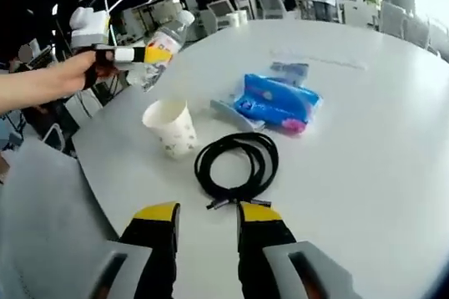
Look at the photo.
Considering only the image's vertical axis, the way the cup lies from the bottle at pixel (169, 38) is down.
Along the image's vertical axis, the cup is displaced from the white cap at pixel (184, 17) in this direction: down.
